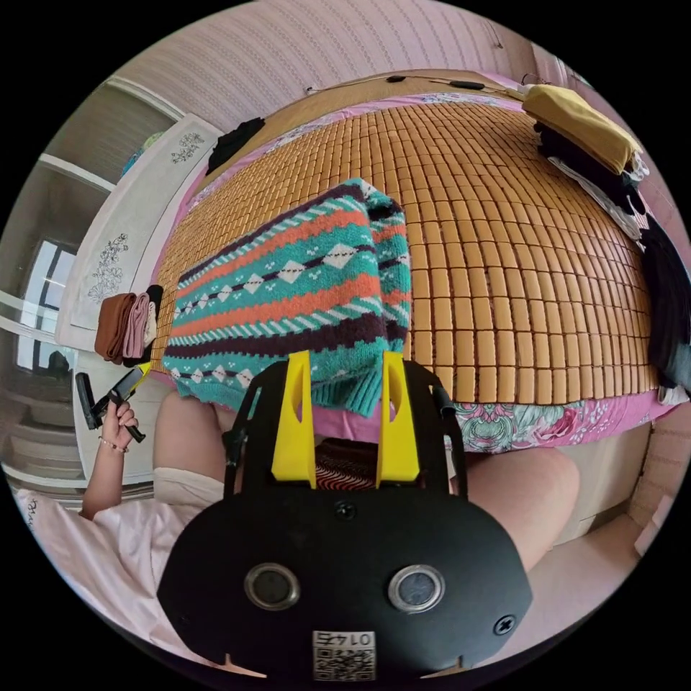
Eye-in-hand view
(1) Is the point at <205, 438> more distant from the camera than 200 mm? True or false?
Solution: True.
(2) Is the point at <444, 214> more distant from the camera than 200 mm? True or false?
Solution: True.
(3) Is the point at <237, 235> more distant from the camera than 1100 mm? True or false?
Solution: False.
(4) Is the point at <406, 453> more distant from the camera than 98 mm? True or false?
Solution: False.
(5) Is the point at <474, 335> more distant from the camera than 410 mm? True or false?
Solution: False.
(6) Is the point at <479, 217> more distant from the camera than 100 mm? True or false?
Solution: True.
